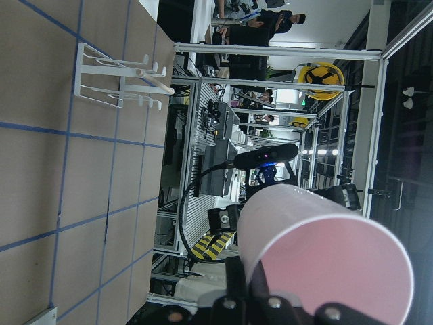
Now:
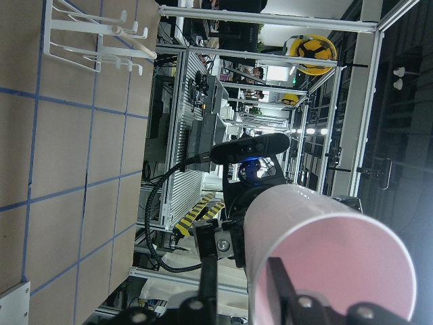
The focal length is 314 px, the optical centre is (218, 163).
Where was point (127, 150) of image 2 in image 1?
[145, 178]
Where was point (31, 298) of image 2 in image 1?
[57, 324]
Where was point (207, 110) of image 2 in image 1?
[219, 135]
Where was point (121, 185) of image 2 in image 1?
[139, 211]
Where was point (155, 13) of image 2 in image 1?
[171, 50]
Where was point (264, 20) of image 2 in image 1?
[272, 52]
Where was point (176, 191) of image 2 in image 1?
[190, 216]
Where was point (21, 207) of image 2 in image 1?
[51, 236]
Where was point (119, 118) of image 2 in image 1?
[138, 149]
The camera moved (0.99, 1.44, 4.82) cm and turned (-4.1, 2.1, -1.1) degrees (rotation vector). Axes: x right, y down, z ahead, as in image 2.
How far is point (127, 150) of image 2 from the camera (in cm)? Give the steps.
Same point in image 1: (145, 178)
Lens distortion: small
Corrected for the turn = (145, 178) rotated by (4.1, -2.1, 1.1) degrees = (133, 154)
Shift in x = 133 − 127 = 6 px, too small to triangulate
Depth ≈ 122.6 cm
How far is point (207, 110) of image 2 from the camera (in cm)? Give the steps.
Same point in image 1: (219, 135)
Lens distortion: small
Corrected for the turn = (219, 135) rotated by (4.1, -2.1, 1.1) degrees = (208, 112)
Shift in y = 112 − 110 = 2 px, too small to triangulate
Depth ≈ 244.7 cm
